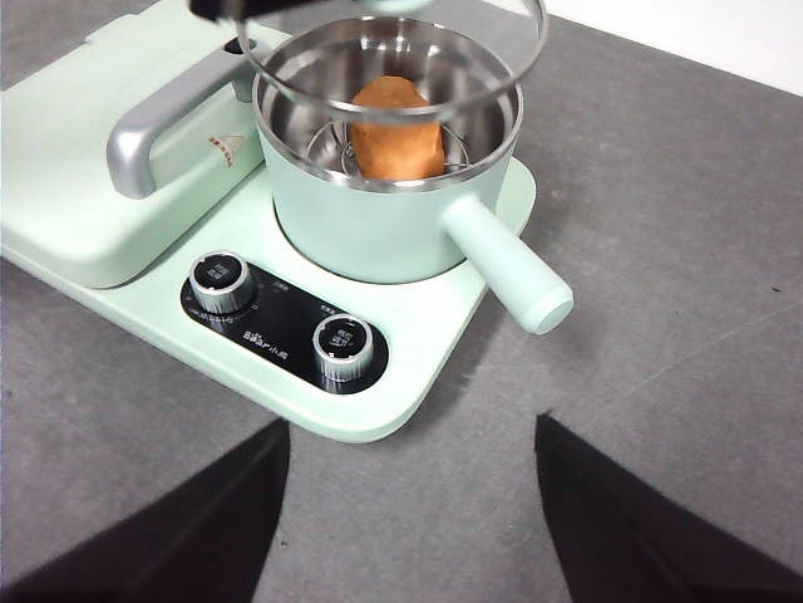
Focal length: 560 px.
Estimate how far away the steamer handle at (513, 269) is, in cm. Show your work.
Actual size ~ 8.7 cm
Edges: (454, 202), (559, 322)
Size in pixels = sqrt((559 - 454)**2 + (322 - 202)**2) = 159 px
Depth = focal length * actual size / size in pixels = 560 * 8.7 / 159 = 30.6 cm
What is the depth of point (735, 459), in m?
0.366
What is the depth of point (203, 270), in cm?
32.9
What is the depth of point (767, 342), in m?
0.421
